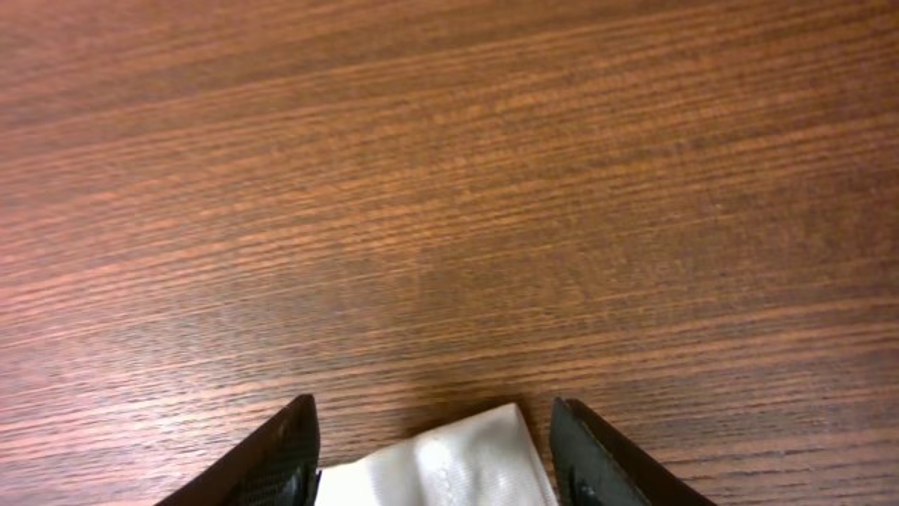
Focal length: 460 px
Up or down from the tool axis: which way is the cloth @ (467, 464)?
Down
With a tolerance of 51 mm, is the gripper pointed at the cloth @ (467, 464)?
Yes
